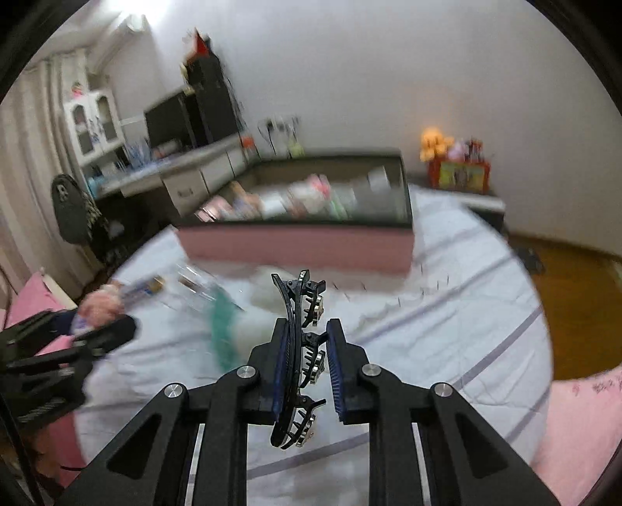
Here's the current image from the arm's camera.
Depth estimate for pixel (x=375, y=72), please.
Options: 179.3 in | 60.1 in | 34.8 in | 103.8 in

34.8 in

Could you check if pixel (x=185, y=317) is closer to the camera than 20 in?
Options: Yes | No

Yes

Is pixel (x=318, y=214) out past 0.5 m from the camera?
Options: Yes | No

No

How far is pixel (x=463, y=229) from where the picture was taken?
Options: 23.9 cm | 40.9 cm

23.9 cm

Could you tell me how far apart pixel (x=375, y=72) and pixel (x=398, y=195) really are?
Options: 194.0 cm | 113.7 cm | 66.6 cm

113.7 cm

